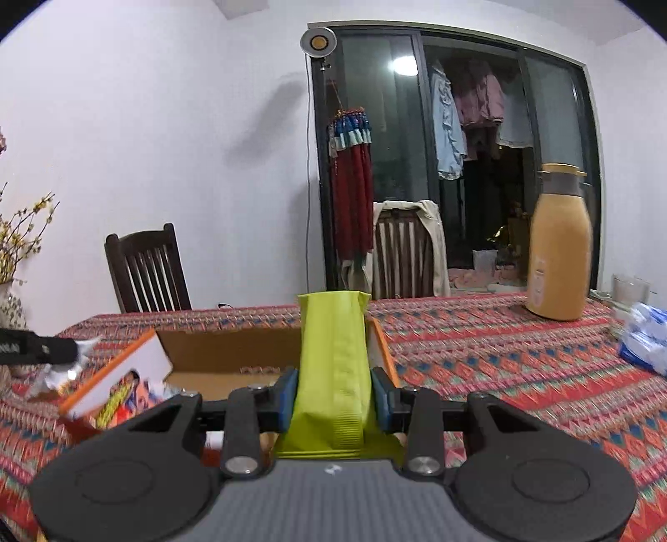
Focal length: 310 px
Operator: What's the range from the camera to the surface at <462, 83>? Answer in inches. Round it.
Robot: 86 in
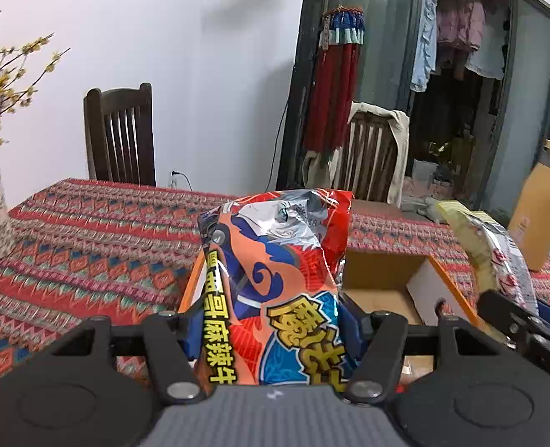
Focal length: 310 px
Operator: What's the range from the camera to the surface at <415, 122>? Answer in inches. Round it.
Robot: 129 in
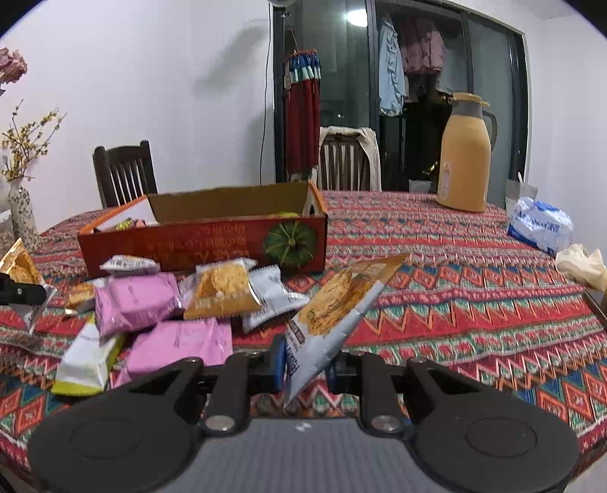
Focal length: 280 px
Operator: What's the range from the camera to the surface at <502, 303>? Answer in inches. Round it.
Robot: 10 in
